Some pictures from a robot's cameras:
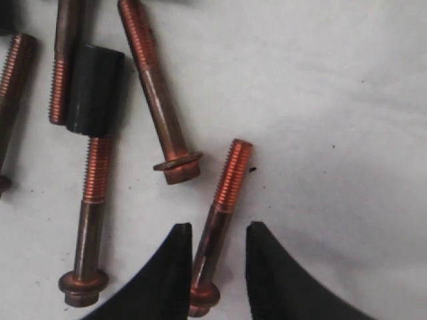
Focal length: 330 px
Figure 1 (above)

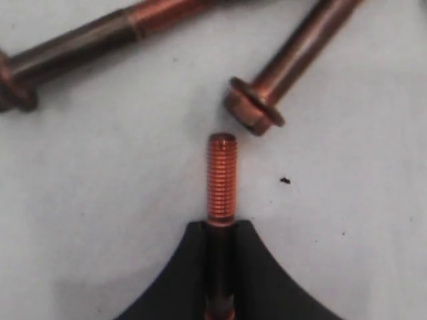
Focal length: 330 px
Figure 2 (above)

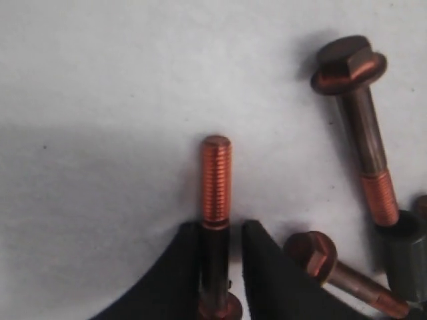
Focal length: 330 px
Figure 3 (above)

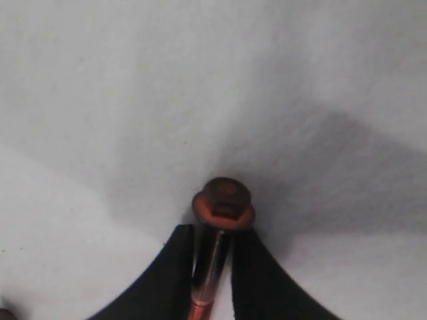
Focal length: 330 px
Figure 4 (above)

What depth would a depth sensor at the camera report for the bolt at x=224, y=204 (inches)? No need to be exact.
4 inches
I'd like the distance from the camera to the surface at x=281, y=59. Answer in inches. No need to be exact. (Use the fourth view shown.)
4 inches
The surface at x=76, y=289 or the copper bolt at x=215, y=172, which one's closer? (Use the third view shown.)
The copper bolt at x=215, y=172
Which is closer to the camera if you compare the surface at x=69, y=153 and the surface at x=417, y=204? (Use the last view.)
The surface at x=417, y=204
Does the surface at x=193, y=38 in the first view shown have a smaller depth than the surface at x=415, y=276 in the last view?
No
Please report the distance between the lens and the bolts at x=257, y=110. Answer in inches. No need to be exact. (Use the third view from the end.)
3 inches
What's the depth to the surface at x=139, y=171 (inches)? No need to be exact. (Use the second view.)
4 inches
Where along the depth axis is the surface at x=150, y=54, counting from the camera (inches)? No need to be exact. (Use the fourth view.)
4 inches
